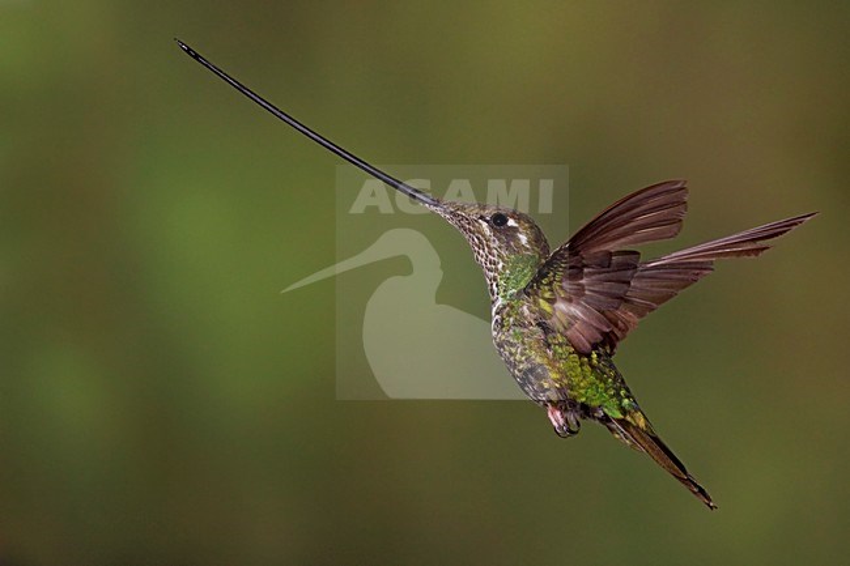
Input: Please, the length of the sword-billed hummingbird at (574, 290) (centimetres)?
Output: Around 20.8 centimeters, longest side.
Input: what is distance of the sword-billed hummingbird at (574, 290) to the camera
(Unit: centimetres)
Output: Looks like 44.9 centimeters.
